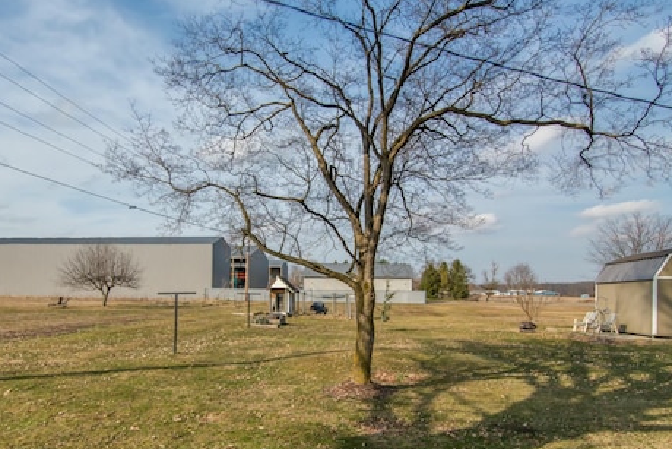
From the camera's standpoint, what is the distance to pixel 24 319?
77.5 feet

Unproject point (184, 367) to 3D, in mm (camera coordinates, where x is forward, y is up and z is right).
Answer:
(10073, -2845, -3002)

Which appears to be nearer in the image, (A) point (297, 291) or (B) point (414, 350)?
(B) point (414, 350)

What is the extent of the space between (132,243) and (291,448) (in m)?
55.6

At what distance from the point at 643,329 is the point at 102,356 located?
1945cm

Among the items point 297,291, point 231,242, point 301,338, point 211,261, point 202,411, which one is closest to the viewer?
point 202,411

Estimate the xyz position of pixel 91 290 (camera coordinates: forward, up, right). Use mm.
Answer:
(51689, -6753, -25088)

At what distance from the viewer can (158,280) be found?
5595 centimetres

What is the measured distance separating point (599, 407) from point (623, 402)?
642 mm

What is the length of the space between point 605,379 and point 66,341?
1343cm

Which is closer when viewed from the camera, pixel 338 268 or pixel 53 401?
pixel 53 401

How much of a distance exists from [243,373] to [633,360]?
375 inches

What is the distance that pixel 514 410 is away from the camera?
744cm

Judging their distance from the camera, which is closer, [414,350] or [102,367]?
[102,367]

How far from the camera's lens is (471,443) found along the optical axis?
5787mm

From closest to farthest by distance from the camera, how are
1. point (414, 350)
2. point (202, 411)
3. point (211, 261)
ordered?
point (202, 411) < point (414, 350) < point (211, 261)

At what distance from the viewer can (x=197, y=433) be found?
19.1 ft

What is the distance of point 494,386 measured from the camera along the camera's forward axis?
29.5 feet

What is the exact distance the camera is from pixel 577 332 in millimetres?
21140

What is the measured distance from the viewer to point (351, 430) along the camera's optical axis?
6119mm

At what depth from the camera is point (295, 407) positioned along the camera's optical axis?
7.17 m

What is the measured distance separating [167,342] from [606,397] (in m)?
10.7

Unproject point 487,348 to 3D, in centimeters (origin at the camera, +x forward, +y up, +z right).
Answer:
(1416, -331, 396)
